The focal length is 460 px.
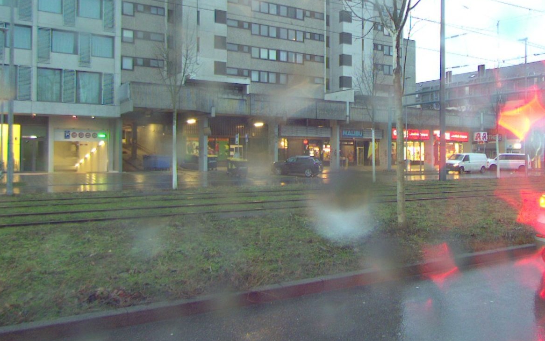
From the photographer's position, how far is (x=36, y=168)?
3510 centimetres

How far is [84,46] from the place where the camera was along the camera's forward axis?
34401 mm

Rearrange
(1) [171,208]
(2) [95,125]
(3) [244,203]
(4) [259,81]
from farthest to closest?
(4) [259,81] > (2) [95,125] > (3) [244,203] > (1) [171,208]

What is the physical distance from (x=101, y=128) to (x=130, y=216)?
31.3 m

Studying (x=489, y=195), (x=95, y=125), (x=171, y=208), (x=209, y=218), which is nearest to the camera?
(x=209, y=218)

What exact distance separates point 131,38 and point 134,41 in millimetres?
515

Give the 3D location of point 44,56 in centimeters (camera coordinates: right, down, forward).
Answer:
(-1667, -795, 3300)

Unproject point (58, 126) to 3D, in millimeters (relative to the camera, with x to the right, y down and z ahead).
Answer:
(-16896, -3335, 36027)

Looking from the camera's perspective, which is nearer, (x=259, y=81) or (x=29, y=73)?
(x=29, y=73)

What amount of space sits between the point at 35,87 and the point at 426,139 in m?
42.0

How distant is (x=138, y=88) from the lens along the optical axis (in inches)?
1329

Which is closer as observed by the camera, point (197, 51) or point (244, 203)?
point (244, 203)

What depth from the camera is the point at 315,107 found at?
44257mm

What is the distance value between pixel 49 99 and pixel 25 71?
2449mm

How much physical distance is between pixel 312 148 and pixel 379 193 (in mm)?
40340

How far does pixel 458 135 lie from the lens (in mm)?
57745

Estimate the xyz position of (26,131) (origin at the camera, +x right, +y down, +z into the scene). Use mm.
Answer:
(-18640, -2830, 34622)

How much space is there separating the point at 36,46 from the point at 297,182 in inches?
956

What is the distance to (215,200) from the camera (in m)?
11.7

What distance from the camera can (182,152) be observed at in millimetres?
44991

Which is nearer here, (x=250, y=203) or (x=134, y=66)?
(x=250, y=203)

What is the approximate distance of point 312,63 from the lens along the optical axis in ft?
196

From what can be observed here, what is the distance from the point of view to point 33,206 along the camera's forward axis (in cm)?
1016
